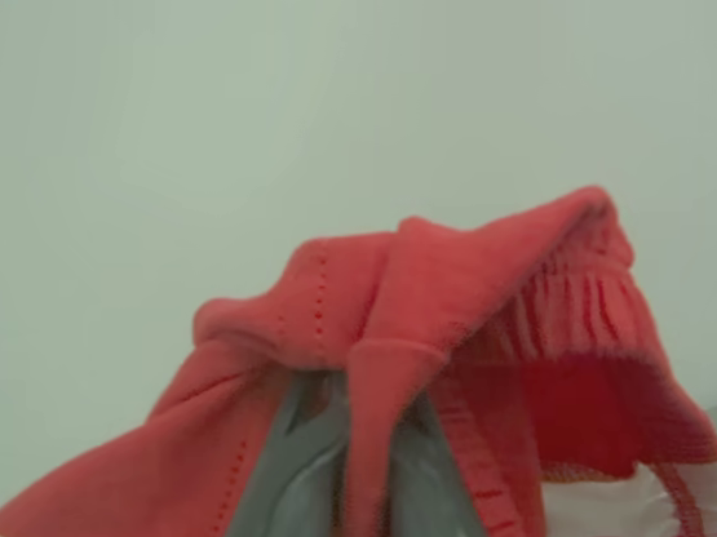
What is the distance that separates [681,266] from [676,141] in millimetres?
185

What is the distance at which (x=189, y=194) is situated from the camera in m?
0.579

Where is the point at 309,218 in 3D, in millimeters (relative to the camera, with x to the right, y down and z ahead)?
(-49, -51, 645)

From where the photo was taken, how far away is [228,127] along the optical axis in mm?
591

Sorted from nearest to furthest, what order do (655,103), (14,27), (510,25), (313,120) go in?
(14,27) < (313,120) < (510,25) < (655,103)

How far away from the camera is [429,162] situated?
2.327 feet

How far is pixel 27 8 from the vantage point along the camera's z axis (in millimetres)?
495

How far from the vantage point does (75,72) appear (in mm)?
518

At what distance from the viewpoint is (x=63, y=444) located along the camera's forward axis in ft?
1.760

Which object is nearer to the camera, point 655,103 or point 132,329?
point 132,329

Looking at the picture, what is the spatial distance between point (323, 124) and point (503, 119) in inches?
9.36

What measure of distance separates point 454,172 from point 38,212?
43.7 cm

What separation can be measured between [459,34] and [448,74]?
0.046 m

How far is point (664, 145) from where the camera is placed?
0.902 meters

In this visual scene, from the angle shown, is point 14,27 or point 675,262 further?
point 675,262

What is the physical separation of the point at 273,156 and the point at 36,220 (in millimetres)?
223

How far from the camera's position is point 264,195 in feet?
2.025

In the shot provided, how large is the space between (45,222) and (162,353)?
15.4 centimetres

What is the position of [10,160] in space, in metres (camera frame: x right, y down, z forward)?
(-0.279, -0.087, 0.499)

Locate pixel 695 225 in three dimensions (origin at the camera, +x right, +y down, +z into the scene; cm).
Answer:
(51.3, -6.6, 94.3)

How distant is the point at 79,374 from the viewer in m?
0.542

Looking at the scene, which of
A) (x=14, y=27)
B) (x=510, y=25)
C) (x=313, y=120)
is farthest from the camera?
(x=510, y=25)
